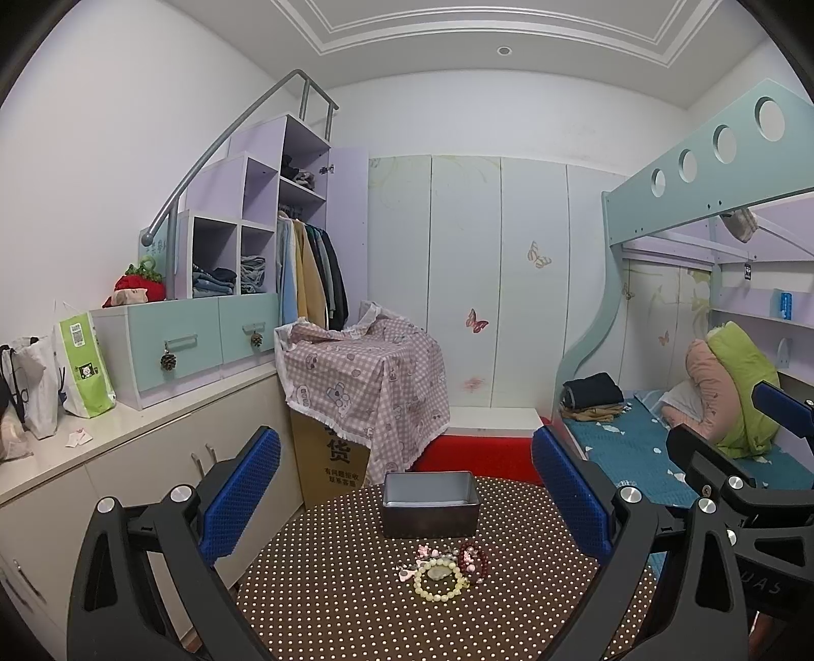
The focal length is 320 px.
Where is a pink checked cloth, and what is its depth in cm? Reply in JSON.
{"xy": [367, 377], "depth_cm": 106.7}
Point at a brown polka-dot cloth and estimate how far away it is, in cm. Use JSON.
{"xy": [331, 600], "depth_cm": 28.3}
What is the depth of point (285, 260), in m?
1.308
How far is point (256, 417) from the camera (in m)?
1.030
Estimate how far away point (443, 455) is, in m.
1.507
